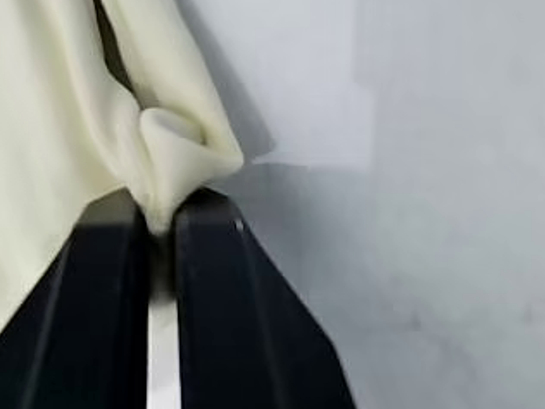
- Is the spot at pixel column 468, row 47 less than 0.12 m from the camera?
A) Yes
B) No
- A
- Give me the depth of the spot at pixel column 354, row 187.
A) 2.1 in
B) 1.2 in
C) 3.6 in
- C
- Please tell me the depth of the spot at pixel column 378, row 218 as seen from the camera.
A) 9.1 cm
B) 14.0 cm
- A
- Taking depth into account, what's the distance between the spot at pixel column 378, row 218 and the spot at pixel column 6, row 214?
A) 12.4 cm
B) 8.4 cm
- B
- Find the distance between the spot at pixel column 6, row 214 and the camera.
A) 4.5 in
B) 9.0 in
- A
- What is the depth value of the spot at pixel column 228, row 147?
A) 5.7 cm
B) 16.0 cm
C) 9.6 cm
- C
